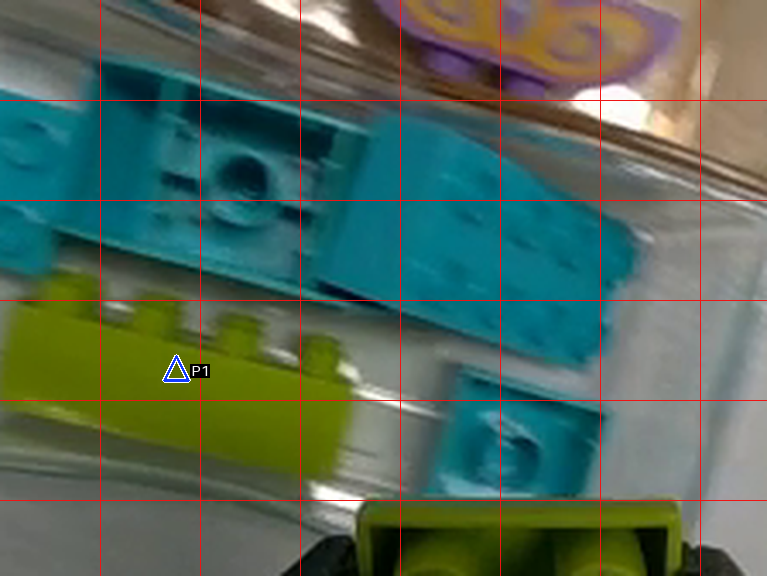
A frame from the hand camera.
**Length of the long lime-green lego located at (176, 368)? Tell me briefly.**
Maybe 0.063 m.

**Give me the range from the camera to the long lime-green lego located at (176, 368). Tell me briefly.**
Roughly 0.245 m.

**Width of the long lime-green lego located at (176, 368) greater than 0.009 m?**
Yes

